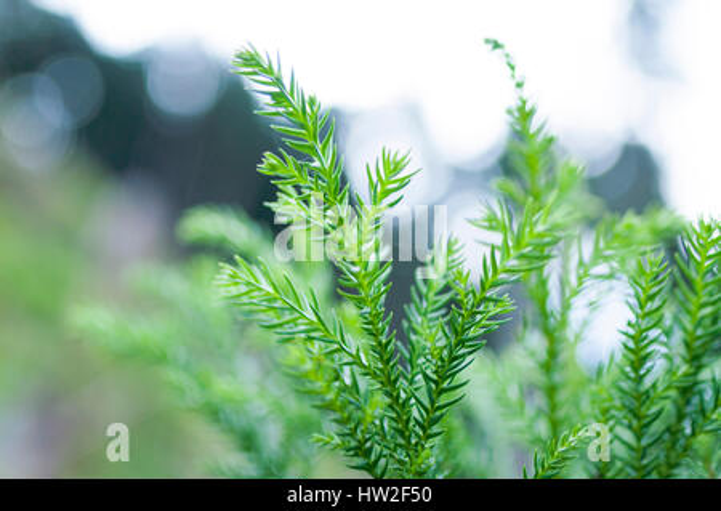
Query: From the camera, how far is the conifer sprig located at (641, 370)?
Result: 0.233 metres.
